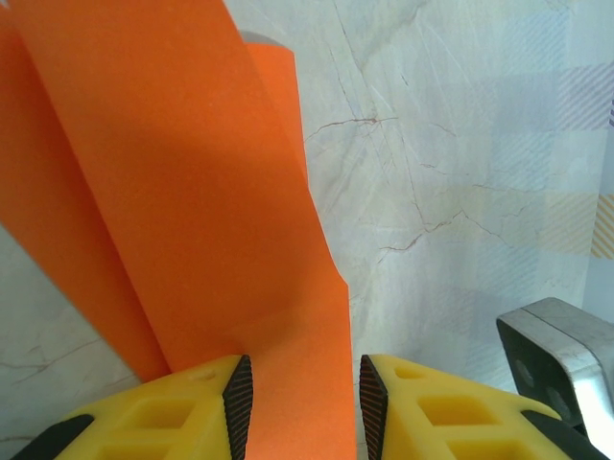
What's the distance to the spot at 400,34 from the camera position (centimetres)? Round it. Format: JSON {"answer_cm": 13}
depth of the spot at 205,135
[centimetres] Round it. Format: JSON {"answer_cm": 8}
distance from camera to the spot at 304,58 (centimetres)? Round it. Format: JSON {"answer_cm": 10}
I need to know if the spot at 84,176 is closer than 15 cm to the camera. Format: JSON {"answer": true}
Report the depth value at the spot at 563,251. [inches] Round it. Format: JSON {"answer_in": 14}
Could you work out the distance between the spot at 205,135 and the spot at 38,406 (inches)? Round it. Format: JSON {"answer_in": 2}
